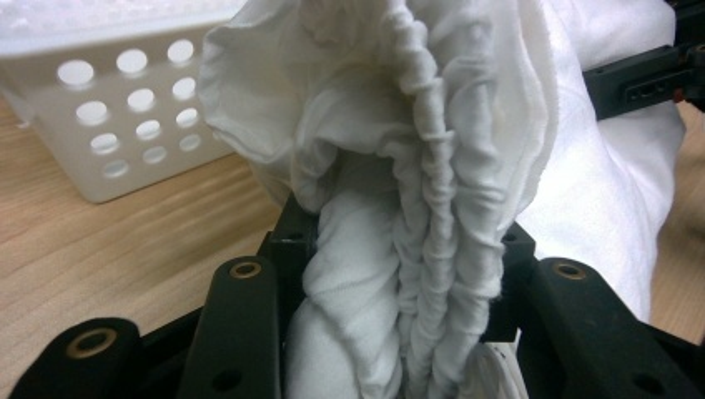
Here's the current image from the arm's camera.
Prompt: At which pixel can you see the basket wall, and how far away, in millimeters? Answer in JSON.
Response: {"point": [125, 125], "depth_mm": 125}

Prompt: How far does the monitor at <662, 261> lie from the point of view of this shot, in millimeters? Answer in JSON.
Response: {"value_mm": null}

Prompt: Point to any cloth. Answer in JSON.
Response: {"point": [399, 250]}

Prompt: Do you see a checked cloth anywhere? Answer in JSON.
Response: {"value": false}

